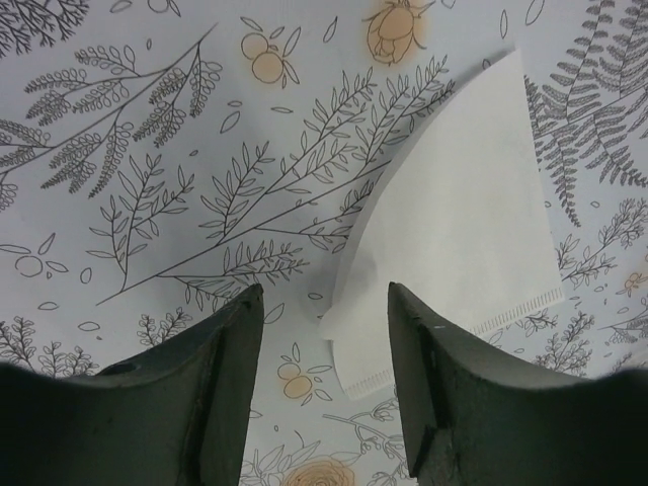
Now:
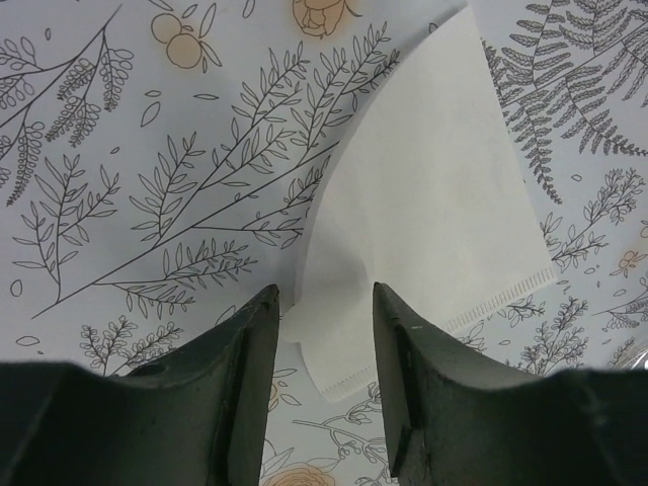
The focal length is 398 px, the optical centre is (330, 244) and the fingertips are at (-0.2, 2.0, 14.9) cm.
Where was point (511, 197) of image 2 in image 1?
[537, 218]
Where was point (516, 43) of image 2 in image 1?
[555, 81]
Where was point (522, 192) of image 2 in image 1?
[544, 216]
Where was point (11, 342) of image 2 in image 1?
[73, 327]
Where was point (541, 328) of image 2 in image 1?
[552, 339]
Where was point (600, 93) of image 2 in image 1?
[622, 131]
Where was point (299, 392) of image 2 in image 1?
[331, 388]
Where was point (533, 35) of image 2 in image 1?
[569, 76]
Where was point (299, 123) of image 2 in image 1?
[361, 139]
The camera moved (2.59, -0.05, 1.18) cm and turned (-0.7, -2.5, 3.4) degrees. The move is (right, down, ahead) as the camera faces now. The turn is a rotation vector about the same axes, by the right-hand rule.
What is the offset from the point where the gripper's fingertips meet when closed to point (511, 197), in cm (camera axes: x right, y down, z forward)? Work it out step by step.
Match in image 1: (537, 218)
Lens distortion: small
Corrected for the turn = (537, 218) rotated by (0.7, 2.5, -3.4) degrees = (558, 199)
Shift in x = 558 − 511 = 47 px
Pixels from centre = 558 − 330 = 228 px
Depth = (focal length × move right − pixels from centre × move ahead) / shift = (398 × 2.59 − 228 × 1.18) / 47 = (1030.82 − 269.04) / 47 = 761.78 / 47 = 16.2 cm
Right of the camera = (x − centre x) × depth / focal length = (511 − 330) × 16.2 / 398 = 7.4 cm
Down from the camera = (y − centre y) × depth / focal length = (197 − 244) × 16.2 / 398 = -1.9 cm
From the fingertips = (right, down, depth) − fingertips = (7.4, -1.9, 16.2) − (-0.2, 2.0, 14.9) = (7.6, -3.9, 1.3) cm
Is that point where the fingertips would close? no
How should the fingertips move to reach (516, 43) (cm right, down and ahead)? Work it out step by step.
Match in image 1: (555, 81)
Lens distortion: small
Corrected for the turn = (555, 81) rotated by (0.7, 2.5, -3.4) degrees = (569, 57)
Shift in x = 569 − 516 = 53 px
Pixels from centre = 569 − 330 = 239 px
Depth = (focal length × move right − pixels from centre × move ahead) / shift = (398 × 2.59 − 239 × 1.18) / 53 = (1030.82 − 282.02) / 53 = 748.8 / 53 = 14.1 cm
Right of the camera = (x − centre x) × depth / focal length = (516 − 330) × 14.1 / 398 = 6.6 cm
Down from the camera = (y − centre y) × depth / focal length = (43 − 244) × 14.1 / 398 = -7.1 cm
From the fingertips = (right, down, depth) − fingertips = (6.6, -7.1, 14.1) − (-0.2, 2.0, 14.9) = (6.8, -9.1, -0.8) cm
Is that point where the fingertips would close? no
